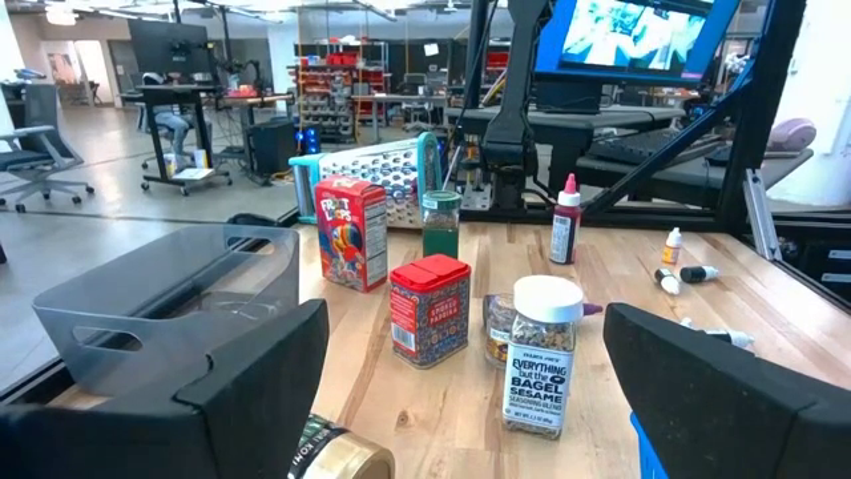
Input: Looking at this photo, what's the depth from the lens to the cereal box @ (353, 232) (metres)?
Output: Its depth is about 0.516 m.
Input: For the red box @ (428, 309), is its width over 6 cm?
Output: Yes.
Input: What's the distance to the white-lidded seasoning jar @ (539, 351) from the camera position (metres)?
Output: 0.303 m.
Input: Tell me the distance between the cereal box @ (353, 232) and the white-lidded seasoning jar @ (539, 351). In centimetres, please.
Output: My estimate is 28.6 cm.
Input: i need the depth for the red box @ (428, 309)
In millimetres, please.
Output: Roughly 381 mm from the viewpoint.
